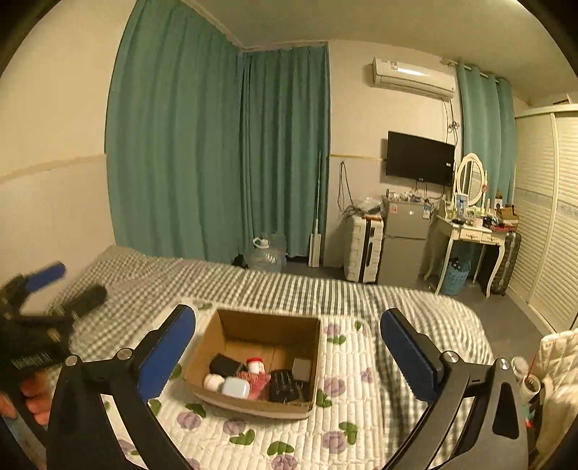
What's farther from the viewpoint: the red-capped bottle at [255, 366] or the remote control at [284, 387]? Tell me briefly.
The red-capped bottle, I'd say.
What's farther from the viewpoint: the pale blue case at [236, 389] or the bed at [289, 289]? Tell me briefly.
The bed, I'd say.
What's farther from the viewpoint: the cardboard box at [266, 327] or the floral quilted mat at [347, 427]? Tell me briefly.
The cardboard box, I'd say.
